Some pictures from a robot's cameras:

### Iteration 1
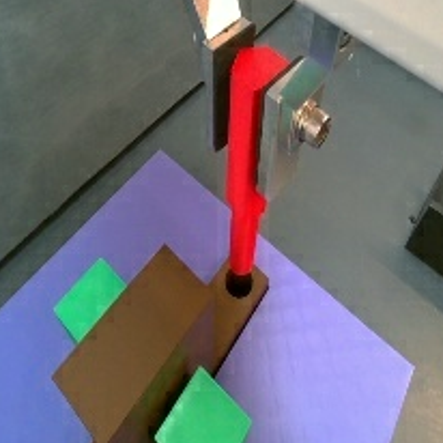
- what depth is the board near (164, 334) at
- 5.4 inches

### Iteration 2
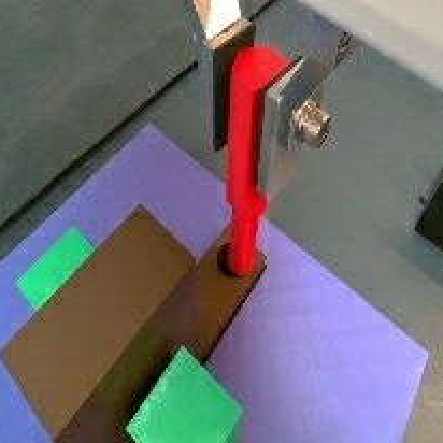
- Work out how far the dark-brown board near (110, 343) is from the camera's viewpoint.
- 4.2 inches
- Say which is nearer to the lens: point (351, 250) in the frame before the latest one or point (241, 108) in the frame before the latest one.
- Point (241, 108) in the frame before the latest one
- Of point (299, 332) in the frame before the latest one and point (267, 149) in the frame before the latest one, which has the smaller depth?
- Point (267, 149) in the frame before the latest one
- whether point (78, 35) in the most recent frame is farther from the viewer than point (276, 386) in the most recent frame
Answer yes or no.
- Yes
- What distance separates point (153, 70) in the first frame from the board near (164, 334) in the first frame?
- 11.8 inches
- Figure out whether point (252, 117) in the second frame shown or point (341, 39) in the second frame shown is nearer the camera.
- Point (341, 39) in the second frame shown
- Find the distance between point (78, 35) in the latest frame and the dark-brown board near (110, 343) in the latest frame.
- 11.2 inches
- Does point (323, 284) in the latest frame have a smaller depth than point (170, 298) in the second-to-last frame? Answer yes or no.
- No
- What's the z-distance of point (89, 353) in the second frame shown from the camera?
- 4.2 inches
